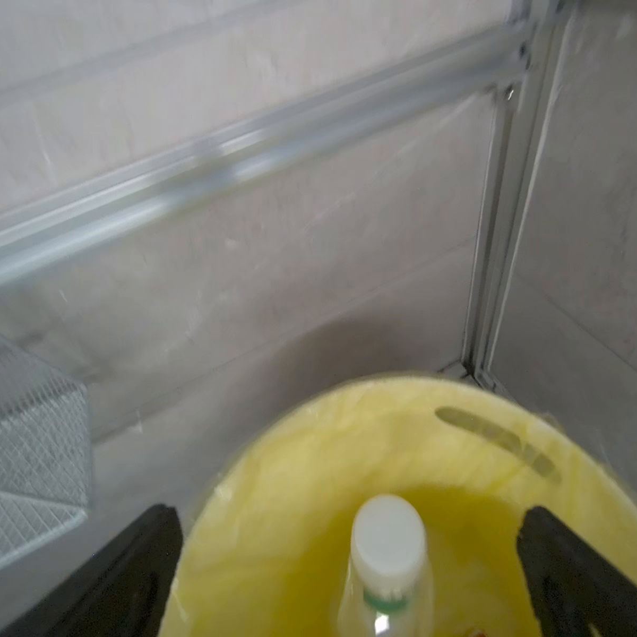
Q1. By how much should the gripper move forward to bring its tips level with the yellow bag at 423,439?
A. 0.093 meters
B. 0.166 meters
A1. B

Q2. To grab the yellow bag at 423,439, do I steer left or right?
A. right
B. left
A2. A

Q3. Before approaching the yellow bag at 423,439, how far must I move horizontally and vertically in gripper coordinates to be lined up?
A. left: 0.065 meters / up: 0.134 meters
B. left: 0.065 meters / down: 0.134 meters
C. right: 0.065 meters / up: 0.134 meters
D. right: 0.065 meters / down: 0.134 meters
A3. D

